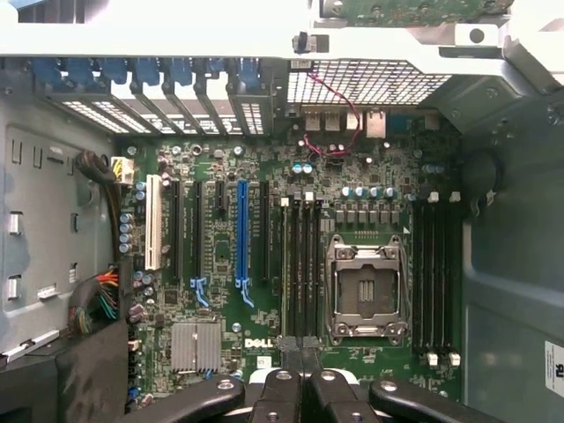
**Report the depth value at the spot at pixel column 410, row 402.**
8.2 cm

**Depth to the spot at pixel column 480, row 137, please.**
29.2 cm

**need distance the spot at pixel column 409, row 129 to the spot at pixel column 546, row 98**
13.7 cm

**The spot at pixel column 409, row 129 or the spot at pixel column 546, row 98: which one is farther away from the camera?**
the spot at pixel column 409, row 129

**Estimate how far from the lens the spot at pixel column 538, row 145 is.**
23.6 cm

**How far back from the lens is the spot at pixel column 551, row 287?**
22.5 cm

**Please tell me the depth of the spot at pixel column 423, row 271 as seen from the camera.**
32.8 cm

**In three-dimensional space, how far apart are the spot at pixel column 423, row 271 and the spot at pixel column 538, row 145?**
14.3 cm

